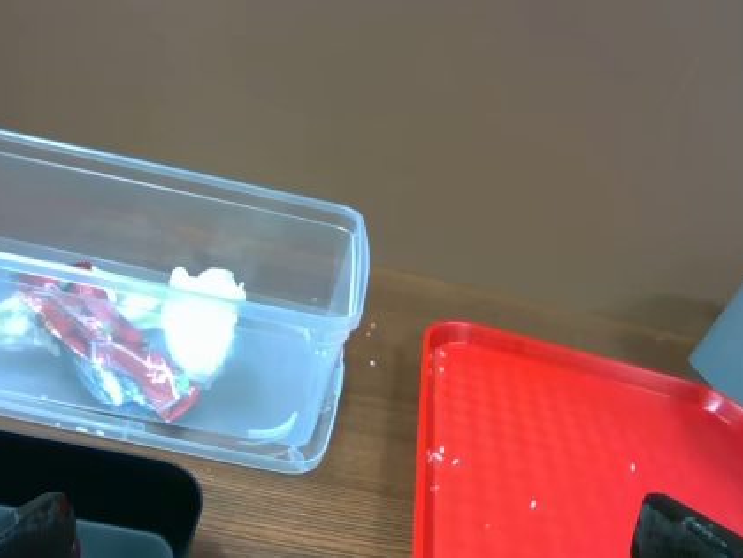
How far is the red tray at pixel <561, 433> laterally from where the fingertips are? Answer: right 6.0 inches
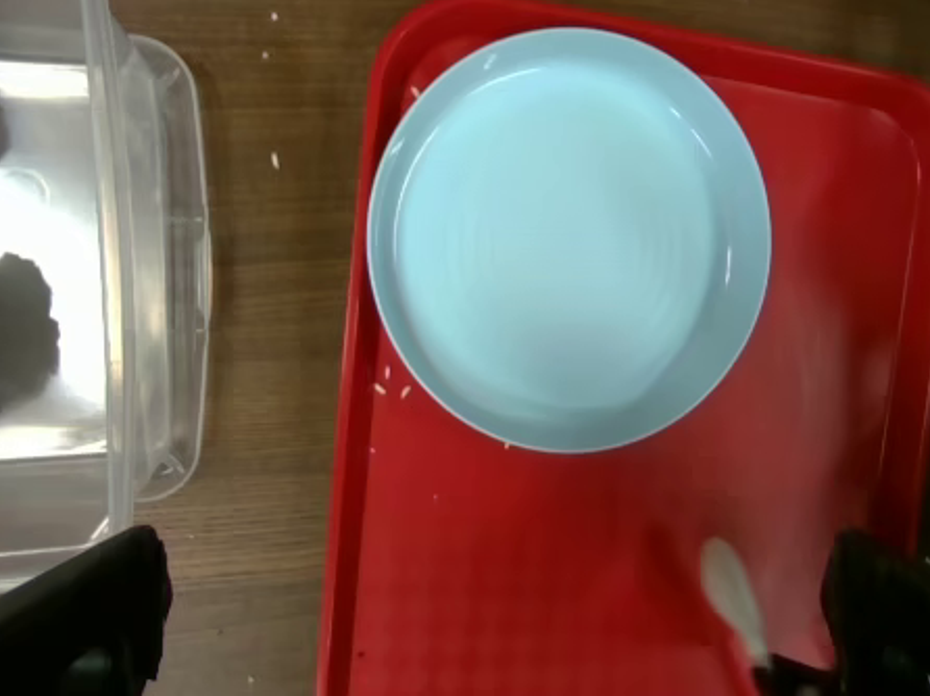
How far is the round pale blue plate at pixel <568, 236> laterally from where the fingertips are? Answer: right 1.2 inches
